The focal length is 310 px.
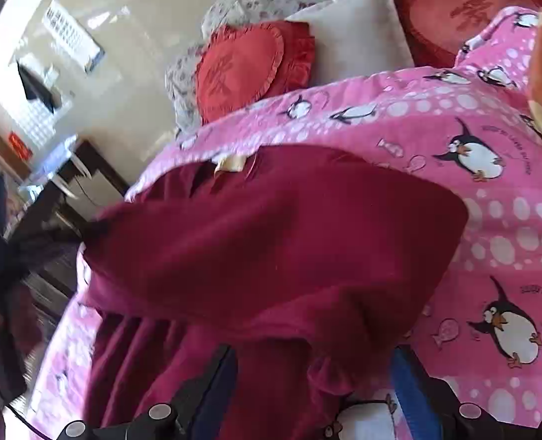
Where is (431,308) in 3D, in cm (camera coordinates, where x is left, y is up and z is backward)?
(-9.4, -5.0, -15.8)

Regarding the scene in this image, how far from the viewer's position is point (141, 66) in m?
1.272

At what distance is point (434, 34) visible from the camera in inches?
21.61

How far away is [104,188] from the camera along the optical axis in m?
1.888

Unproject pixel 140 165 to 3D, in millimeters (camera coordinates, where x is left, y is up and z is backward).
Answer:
(803, 354, -1766)

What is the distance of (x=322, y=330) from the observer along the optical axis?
121 millimetres

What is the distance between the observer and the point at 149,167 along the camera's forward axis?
1.684 ft

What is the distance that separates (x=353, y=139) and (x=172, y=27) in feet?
4.118

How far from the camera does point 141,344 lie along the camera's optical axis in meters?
0.281

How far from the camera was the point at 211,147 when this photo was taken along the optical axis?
0.434 meters

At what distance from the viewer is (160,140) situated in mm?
1601

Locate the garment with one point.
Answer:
[267,247]

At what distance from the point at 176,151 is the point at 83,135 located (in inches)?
64.25

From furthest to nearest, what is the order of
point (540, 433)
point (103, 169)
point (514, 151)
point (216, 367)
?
point (103, 169) > point (514, 151) > point (216, 367) > point (540, 433)

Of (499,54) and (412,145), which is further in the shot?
(499,54)

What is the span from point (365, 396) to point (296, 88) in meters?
0.627

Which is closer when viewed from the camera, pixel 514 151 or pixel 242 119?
pixel 514 151

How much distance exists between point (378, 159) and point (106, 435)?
245 mm
